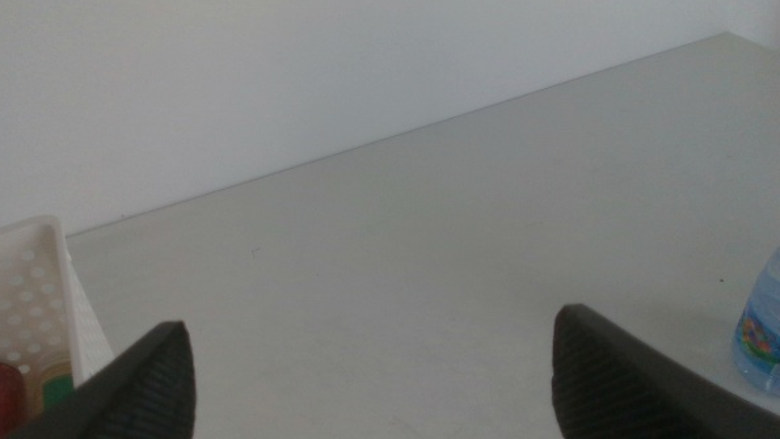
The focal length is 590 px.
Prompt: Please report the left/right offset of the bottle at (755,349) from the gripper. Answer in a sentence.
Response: I need to move sideways to line up with the bottle at (755,349), and the move is 25.7 centimeters to the right.

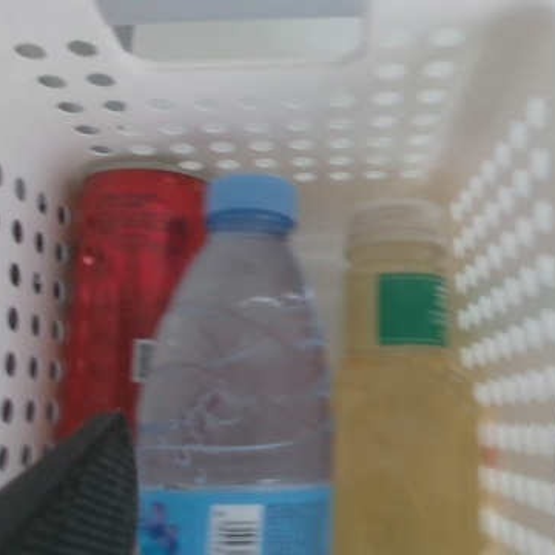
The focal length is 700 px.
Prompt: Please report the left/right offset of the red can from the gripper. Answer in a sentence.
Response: I need to move sideways to line up with the red can, and the move is 7.7 centimeters to the left.

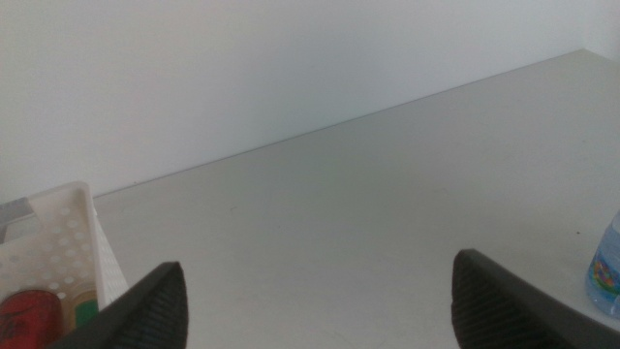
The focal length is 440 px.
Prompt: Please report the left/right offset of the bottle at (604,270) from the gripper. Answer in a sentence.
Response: I need to move sideways to line up with the bottle at (604,270), and the move is 25.7 centimeters to the right.

